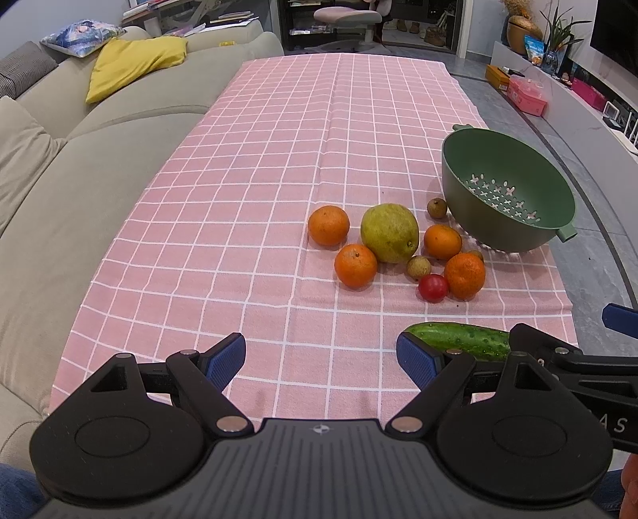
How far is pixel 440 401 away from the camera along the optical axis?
6.8cm

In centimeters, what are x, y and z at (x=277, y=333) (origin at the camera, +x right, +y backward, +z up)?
(-4.3, -28.7, -6.6)

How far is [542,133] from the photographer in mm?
1281

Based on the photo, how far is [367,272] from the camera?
0.293 meters

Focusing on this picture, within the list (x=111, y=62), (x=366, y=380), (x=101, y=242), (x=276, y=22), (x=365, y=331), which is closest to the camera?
(x=366, y=380)

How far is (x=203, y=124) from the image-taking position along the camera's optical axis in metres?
0.545

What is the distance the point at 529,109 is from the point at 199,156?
2032 millimetres

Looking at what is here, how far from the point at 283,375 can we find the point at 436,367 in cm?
19.3

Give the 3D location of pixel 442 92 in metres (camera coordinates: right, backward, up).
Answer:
(0.303, -0.609, 0.435)

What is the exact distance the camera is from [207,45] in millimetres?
1061

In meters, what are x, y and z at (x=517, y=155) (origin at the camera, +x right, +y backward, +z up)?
(0.296, -0.355, 0.168)

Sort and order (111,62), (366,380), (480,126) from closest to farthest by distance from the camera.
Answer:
(366,380) < (480,126) < (111,62)

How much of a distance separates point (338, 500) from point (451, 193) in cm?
34.2

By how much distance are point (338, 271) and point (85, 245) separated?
410 mm

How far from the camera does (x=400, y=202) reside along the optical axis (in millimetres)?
383

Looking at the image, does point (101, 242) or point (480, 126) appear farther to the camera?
point (480, 126)

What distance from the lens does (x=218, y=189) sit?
416 mm

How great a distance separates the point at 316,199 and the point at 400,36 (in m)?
3.459

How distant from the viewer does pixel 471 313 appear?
0.288 m

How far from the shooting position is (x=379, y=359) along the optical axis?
0.880ft

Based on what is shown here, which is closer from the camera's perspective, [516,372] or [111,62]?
[516,372]

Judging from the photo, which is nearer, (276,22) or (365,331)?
(365,331)

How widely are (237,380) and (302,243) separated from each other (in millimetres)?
171
